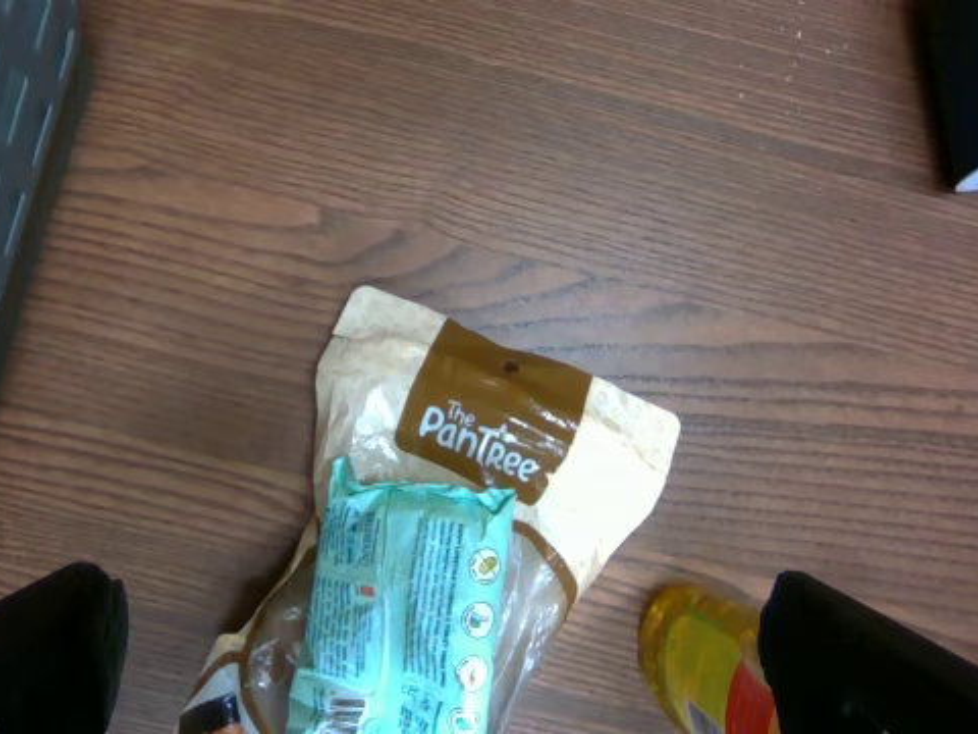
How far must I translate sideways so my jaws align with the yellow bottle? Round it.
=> Right by 10 centimetres.
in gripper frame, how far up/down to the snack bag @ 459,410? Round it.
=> Down by 6 centimetres.
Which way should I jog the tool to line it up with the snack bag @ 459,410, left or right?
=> Right.
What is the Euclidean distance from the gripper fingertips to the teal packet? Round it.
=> 16 centimetres.
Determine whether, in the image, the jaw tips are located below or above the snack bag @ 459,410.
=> Below.
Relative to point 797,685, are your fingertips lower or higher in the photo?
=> Higher.
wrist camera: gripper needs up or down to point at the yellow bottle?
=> Down.
